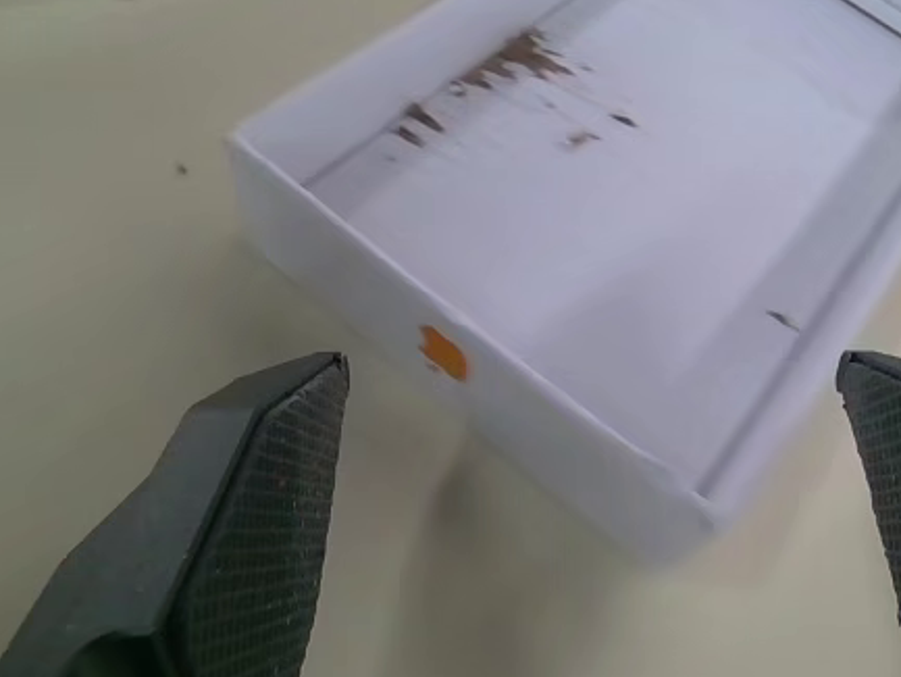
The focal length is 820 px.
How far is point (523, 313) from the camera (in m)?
0.15
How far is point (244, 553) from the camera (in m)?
0.07
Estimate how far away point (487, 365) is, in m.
0.12
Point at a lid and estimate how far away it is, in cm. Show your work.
Position in the image: (660, 219)
Edge pixels: (437, 2), (879, 297)
Span in pixels = sqrt((879 - 437)**2 + (297 - 2)**2) = 531 px
Actual span ~ 10.7 cm
Depth = focal length * actual span / span in pixels = 820 * 10.7 / 531 = 16.5 cm
